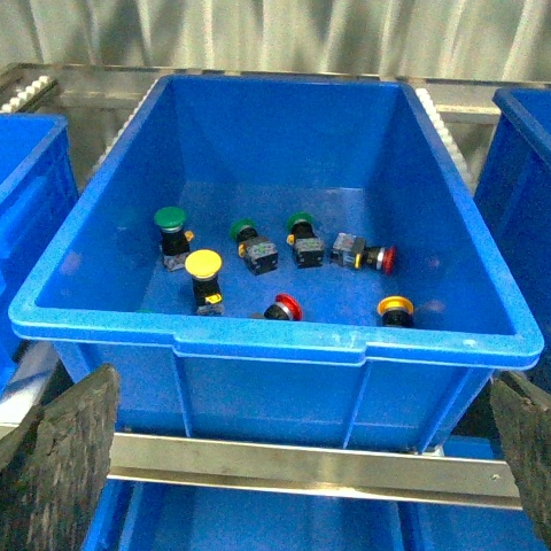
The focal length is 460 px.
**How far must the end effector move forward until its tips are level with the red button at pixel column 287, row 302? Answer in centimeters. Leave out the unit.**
34.9

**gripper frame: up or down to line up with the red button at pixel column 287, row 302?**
down

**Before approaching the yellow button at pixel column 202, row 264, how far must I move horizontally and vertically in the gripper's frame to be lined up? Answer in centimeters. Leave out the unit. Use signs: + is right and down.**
[-7.4, 17.0]

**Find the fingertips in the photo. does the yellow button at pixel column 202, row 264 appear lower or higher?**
higher

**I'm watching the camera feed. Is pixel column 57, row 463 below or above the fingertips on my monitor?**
below

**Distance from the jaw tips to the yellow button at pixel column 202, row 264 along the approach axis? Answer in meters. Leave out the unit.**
0.378

